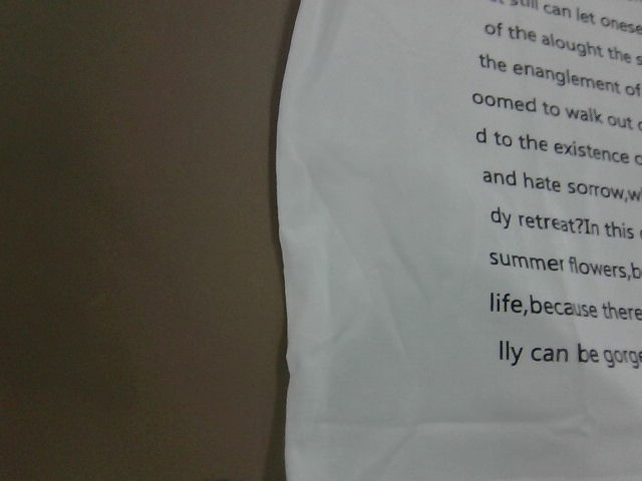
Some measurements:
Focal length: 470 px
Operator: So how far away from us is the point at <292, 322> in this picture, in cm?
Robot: ~20.3 cm
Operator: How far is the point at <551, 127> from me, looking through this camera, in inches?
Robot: ~10.1 in
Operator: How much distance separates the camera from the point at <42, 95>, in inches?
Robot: ~7.8 in
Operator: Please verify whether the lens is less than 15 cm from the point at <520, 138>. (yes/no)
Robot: no
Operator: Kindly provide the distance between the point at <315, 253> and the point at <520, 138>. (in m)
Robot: ~0.131 m
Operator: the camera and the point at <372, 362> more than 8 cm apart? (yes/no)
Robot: yes
